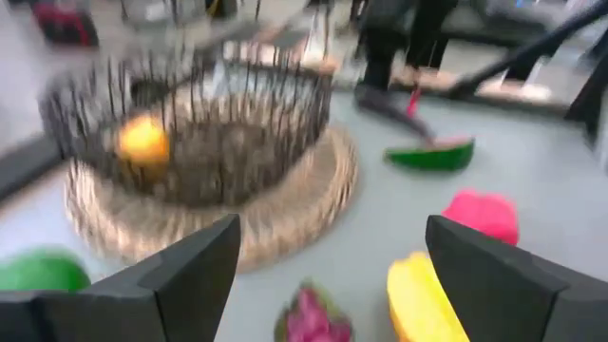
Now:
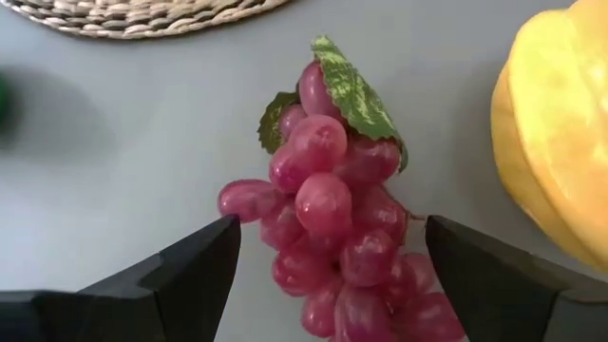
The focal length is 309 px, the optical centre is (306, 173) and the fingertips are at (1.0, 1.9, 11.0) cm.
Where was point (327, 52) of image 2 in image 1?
[312, 286]
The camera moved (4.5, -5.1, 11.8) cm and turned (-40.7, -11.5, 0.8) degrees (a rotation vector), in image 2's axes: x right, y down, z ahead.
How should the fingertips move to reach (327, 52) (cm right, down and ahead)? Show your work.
Same point in image 1: (312, 286)
Lens distortion: small
With the camera's turn undone = (312, 286) rotated by (40.7, 11.5, -0.8) degrees = (378, 55)
Shift in x = 378 − 327 = 51 px
Pixels from centre = 378 − 306 = 72 px
Depth = (focal length × move right − pixels from centre × move ahead) / shift = (309 × 4.5 − 72 × 11.8) / 51 = (1390.5 − 849.6) / 51 = 540.9 / 51 = 10.6 cm
Right of the camera = (x − centre x) × depth / focal length = (327 − 306) × 10.6 / 309 = 0.7 cm
Down from the camera = (y − centre y) × depth / focal length = (52 − 173) × 10.6 / 309 = -4.2 cm
Offset = (right, down, depth) − fingertips = (0.7, -4.2, 10.6) − (1.0, 1.9, 11.0) = (-0.3, -6.1, -0.4) cm
Would the fingertips close on that exact spot? no
